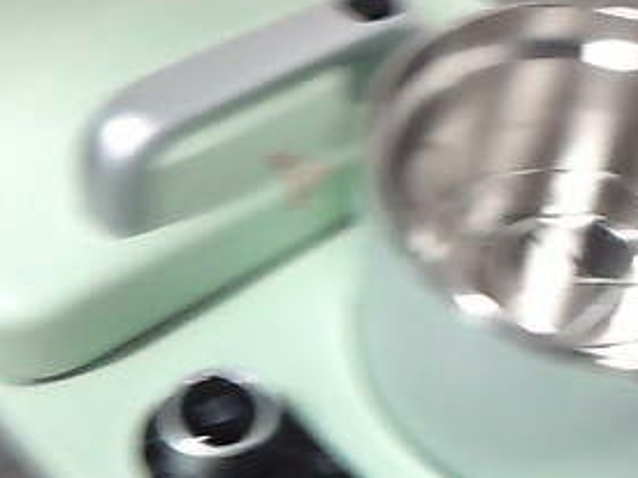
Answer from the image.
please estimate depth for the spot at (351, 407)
346 millimetres.
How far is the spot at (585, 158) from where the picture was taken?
368 millimetres.
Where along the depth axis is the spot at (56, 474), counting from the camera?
331 millimetres.
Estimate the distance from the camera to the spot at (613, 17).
351 millimetres.
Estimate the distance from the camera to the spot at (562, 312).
361 millimetres.
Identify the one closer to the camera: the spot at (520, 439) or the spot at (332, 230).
The spot at (520, 439).
